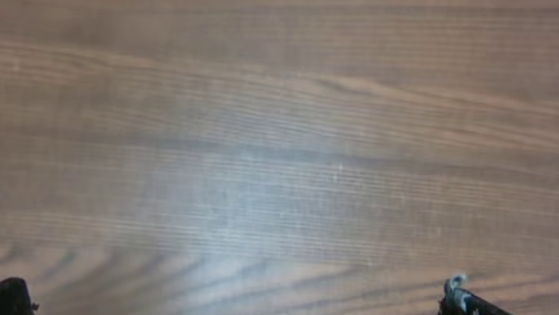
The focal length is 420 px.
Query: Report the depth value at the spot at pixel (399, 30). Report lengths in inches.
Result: 16.1
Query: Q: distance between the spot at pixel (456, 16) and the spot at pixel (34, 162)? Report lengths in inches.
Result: 16.1
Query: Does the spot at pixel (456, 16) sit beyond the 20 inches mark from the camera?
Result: no
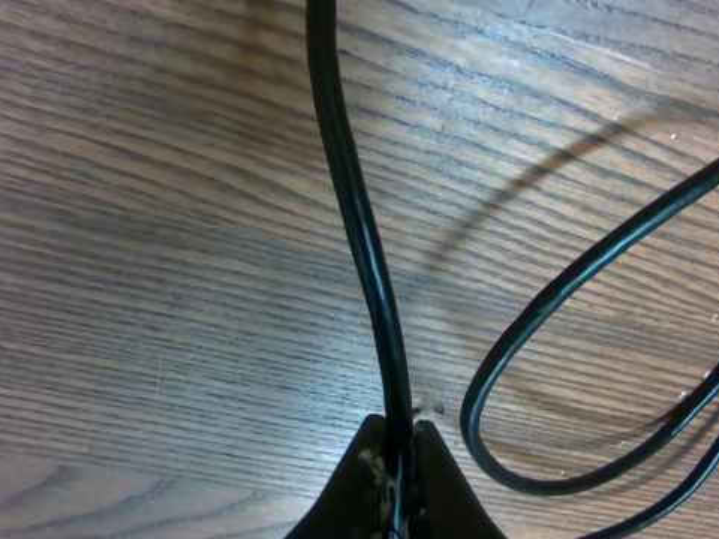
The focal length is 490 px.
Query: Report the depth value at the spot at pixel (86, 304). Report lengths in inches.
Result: 5.7
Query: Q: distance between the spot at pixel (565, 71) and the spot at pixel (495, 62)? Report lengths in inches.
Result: 0.8
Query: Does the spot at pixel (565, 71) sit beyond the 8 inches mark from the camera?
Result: no
